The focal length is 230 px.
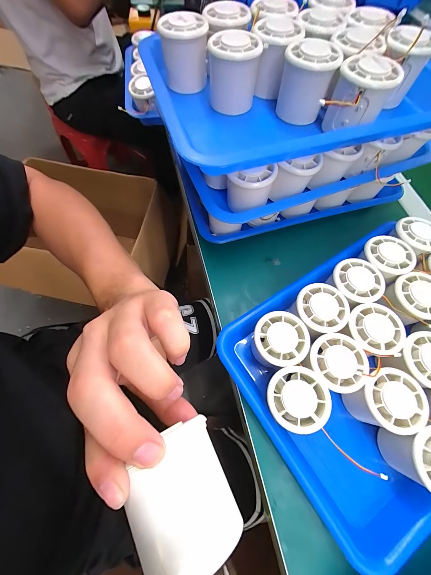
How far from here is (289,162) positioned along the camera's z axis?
25.8 cm

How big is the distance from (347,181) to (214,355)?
44.6cm

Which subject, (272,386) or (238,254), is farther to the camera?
(238,254)

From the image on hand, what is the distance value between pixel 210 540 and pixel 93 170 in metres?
1.000

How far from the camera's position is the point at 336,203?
14.72 inches

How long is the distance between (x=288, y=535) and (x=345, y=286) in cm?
25.9

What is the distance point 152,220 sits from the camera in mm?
878

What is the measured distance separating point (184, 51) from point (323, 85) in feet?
0.524

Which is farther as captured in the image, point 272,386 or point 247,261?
point 247,261

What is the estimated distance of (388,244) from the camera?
11.51 inches

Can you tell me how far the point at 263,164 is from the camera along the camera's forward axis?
9.56 inches

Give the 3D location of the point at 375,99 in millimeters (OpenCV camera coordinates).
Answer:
(157, -185, 229)

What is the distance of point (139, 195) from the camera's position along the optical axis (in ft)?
2.980

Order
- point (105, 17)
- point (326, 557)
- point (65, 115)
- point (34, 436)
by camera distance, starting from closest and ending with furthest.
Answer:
point (326, 557) → point (34, 436) → point (105, 17) → point (65, 115)

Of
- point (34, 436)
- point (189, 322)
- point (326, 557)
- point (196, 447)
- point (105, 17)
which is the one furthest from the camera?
point (105, 17)

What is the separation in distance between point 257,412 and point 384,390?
0.411ft

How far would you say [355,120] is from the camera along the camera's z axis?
0.244m

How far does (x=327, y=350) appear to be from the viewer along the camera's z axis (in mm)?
241

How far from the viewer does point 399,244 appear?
0.960 feet

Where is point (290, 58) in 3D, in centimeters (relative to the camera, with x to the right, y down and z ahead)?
(7.7, -23.3, 23.8)

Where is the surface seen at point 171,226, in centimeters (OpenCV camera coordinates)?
(-17.0, -23.5, 90.5)

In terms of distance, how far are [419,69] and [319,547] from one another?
20.09 inches

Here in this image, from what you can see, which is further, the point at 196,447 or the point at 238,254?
the point at 238,254
